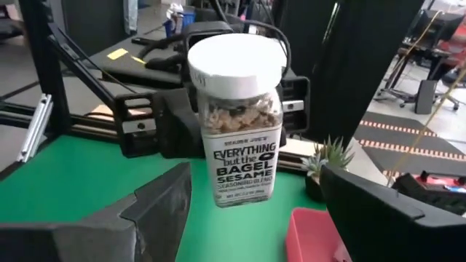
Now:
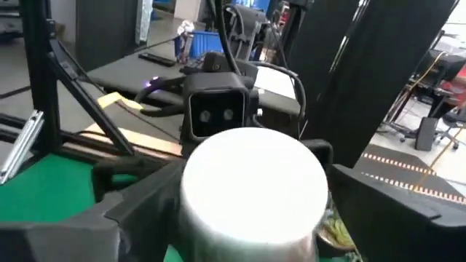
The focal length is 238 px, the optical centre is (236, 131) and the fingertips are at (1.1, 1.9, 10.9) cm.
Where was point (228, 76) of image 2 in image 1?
[218, 23]
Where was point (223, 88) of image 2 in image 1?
[215, 31]
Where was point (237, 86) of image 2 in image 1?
[226, 29]
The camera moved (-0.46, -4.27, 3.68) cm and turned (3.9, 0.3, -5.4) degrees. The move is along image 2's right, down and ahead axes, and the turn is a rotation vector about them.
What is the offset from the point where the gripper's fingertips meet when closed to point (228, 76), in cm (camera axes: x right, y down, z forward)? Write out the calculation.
In image 1: (218, 23)
Lens distortion: small
With the camera's turn undone = (218, 23) rotated by (-3.9, -0.3, 5.4) degrees = (226, 41)
Parallax in y = 41 − 76 = -35 px
Pixels from centre = 41 − 131 = -90 px
Depth = (focal length × move down − pixels from centre × move ahead) / parallax = (238 × (-4.27) − (-90) × 3.68) / (-35) = (-1016.26 − (-331.2)) / (-35) = -685.06 / (-35) = 19.6 cm
Right of the camera = (x − centre x) × depth / focal length = (228 − 236) × 19.6 / 238 = -0.7 cm
Down from the camera = (y − centre y) × depth / focal length = (76 − 131) × 19.6 / 238 = -4.5 cm
Offset = (right, down, depth) − fingertips = (-0.7, -4.5, 19.6) − (1.1, 1.9, 10.9) = (-1.8, -6.4, 8.7) cm
Between the fingers? no
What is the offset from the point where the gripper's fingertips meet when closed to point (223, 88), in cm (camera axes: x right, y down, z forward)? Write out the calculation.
In image 1: (215, 31)
Lens distortion: small
With the camera's turn undone = (215, 31) rotated by (-3.9, -0.3, 5.4) degrees = (223, 48)
Parallax in y = 48 − 88 = -40 px
Pixels from centre = 48 − 131 = -83 px
Depth = (focal length × move down − pixels from centre × move ahead) / parallax = (238 × (-4.27) − (-83) × 3.68) / (-40) = (-1016.26 − (-305.44)) / (-40) = -710.82 / (-40) = 17.8 cm
Right of the camera = (x − centre x) × depth / focal length = (223 − 236) × 17.8 / 238 = -1.0 cm
Down from the camera = (y − centre y) × depth / focal length = (88 − 131) × 17.8 / 238 = -3.2 cm
Offset = (right, down, depth) − fingertips = (-1.0, -3.2, 17.8) − (1.1, 1.9, 10.9) = (-2.1, -5.1, 6.9) cm
Between the fingers? no
